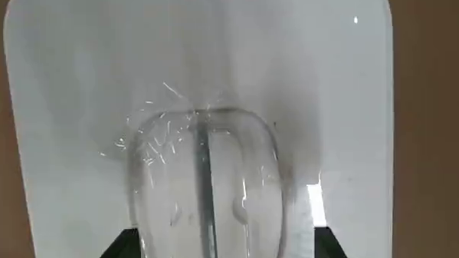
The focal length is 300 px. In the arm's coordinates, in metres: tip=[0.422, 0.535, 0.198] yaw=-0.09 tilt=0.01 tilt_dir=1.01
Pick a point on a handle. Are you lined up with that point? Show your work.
Handle: pixel (204, 205)
Spot straight below the gripper: (231, 212)
Offset right in the image ≈ -0.017 m
Offset up in the image ≈ 0.006 m
Image right, in the arm's axes = (cos(yaw), sin(yaw)) = (cos(-0.09), sin(-0.09)) = (0.996, -0.090)
Image up, in the arm's axes = (-sin(yaw), cos(yaw)) = (0.090, 0.996)
Move = offset right * image right + offset up * image up = -0.017 * (0.996, -0.090) + 0.006 * (0.090, 0.996) = (-0.016, 0.008) m
New position = tip + move = (0.422, 0.535) + (-0.016, 0.008) = (0.406, 0.543) m
Length of the move = sqrt((-0.016)^2 + 0.008^2) = 0.018 m
Lined up (within 0.02 m)? 0.018 < 0.02, so yes
